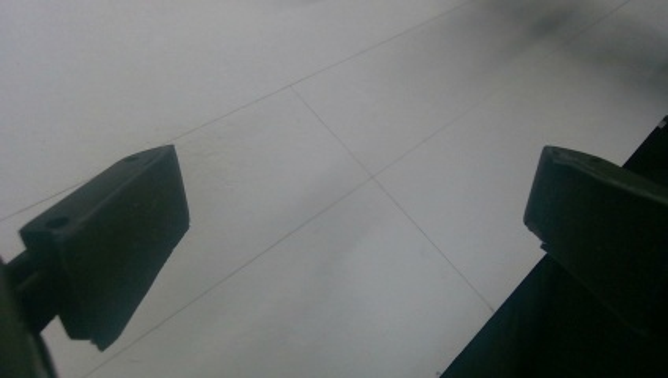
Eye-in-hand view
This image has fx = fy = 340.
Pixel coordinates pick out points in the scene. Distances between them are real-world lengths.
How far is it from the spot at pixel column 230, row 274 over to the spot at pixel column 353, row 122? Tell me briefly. It comes to 13.3 centimeters.
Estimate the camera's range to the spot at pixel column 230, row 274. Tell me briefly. 18.3 centimeters or so.
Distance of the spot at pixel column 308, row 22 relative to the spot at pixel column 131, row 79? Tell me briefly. About 14.4 centimeters, straight-line.
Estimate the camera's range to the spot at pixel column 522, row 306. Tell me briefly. Approximately 20.5 centimeters.
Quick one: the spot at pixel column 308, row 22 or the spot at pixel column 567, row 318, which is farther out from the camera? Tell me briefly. Farther: the spot at pixel column 308, row 22
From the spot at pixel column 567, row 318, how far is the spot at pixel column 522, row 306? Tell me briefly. That's roughly 2.9 centimeters.
